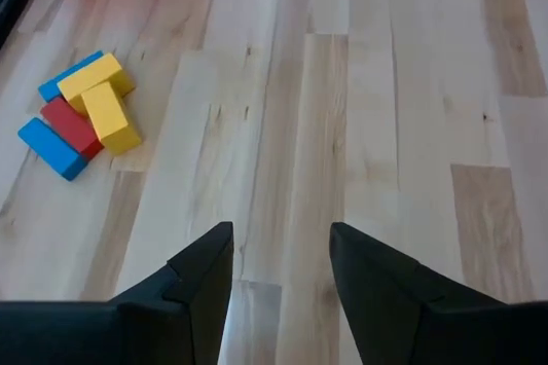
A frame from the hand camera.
Query: Longest visible extent of the yellow block at (119, 138), in centimetres?
Result: 6.9
Query: How far should the jaws open to grab the yellow block at (119, 138), in centimetres?
Result: 3.1
Query: What distance separates the red block at (71, 124) from the yellow block at (119, 138), in centimetres?
Result: 5.9
Query: I'm curious how wide the red block at (71, 124) is. Answer in centimetres.
Result: 2.7
Query: I need the width of the blue block at (60, 155). Answer in centimetres.
Result: 2.5
